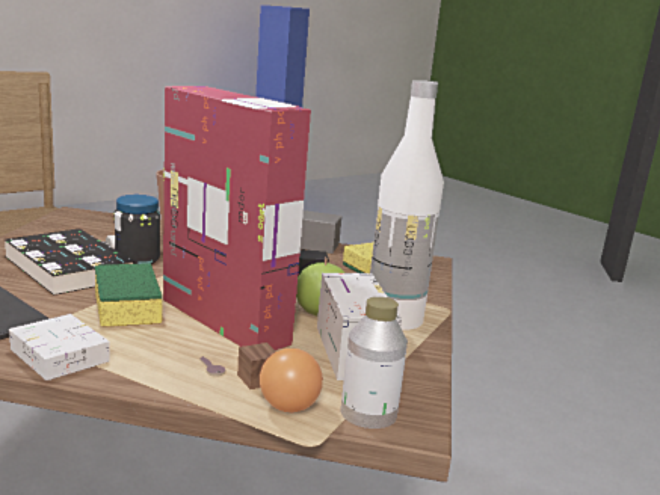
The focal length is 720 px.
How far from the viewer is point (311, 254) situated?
3.476ft

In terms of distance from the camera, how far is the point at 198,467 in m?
1.74

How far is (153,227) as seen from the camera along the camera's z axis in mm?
1033

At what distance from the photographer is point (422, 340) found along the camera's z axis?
89.1 centimetres

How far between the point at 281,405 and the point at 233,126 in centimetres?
29.8

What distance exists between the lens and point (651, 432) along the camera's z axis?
210.8 cm

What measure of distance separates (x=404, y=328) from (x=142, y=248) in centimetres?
39.4

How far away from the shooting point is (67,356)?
2.371 feet

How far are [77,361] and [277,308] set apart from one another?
8.69 inches

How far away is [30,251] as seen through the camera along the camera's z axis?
0.99 meters

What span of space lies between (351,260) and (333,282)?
0.887ft

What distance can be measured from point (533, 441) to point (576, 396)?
350mm

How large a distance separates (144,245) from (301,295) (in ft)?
0.88

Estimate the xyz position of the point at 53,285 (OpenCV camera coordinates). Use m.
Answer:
(-0.357, 0.050, 0.916)

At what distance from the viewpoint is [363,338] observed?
0.67 meters

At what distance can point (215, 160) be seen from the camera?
80.1 cm

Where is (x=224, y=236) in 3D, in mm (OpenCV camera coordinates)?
(-120, -13, 812)

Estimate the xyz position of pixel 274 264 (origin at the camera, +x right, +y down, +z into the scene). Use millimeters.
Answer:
(-61, 19, 784)
